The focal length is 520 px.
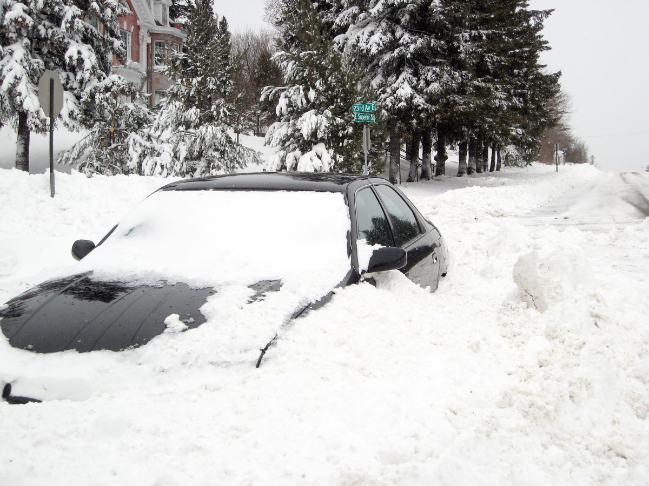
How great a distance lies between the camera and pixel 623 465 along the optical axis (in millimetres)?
2244

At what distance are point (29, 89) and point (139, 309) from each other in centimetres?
1864

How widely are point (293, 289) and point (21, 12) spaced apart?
1918cm

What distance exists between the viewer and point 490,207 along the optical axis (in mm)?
16641

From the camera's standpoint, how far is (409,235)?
4301 millimetres

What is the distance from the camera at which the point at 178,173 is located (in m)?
19.5

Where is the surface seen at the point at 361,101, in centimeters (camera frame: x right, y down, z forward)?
(122, -467, 1712)

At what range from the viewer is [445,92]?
69.6 feet

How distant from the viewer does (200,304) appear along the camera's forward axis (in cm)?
259

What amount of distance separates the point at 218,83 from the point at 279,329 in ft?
60.2

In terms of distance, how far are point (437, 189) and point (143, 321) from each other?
78.3 ft

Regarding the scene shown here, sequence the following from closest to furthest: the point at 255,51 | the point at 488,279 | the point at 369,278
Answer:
the point at 369,278
the point at 488,279
the point at 255,51

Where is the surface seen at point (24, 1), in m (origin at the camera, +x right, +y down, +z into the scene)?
(-10.26, -8.25, 17.70)

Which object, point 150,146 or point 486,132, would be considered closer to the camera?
point 150,146

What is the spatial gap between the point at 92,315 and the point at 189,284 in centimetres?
52

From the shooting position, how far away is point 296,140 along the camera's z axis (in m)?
17.6

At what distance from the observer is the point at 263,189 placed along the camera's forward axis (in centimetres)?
366

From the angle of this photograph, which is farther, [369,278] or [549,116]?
[549,116]

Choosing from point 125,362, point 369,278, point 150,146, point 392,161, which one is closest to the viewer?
point 125,362

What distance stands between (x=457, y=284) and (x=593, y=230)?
8.04 metres

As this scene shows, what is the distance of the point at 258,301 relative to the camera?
2627 mm

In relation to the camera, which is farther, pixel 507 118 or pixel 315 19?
pixel 507 118

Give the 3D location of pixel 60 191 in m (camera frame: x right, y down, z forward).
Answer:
(-5.67, -1.10, 11.12)
